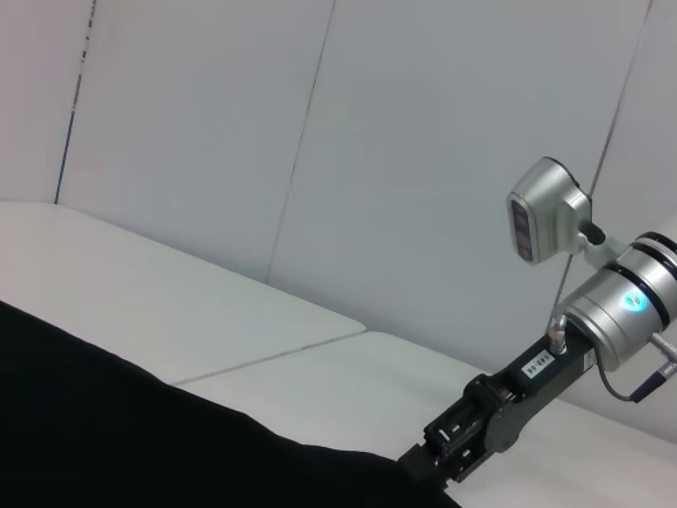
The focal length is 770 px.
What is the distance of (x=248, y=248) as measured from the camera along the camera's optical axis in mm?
1001

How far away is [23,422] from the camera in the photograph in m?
0.484

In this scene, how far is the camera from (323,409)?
63.8cm

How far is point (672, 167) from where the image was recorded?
80.1cm

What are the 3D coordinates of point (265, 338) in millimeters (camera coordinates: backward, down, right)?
(-779, 85, -74)

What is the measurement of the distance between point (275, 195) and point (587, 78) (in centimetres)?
38.9

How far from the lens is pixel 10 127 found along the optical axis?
3.361ft

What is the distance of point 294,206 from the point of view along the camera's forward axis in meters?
0.971

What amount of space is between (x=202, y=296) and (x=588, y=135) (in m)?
0.449

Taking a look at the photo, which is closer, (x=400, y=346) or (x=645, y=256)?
(x=645, y=256)

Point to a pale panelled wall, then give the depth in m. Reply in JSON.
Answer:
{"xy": [360, 91], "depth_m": 0.924}

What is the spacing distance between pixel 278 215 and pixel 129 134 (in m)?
0.254

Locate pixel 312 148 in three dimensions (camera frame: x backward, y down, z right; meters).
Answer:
(-0.955, -0.131, -0.032)

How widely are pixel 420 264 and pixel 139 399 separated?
1.449 ft

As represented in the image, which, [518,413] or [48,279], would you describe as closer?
[518,413]

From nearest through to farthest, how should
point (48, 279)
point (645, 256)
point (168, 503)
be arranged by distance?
point (168, 503) → point (645, 256) → point (48, 279)

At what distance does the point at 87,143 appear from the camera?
1.089 metres

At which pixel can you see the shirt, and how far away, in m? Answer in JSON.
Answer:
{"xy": [69, 448], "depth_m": 0.467}

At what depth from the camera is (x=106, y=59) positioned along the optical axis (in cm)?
106.4
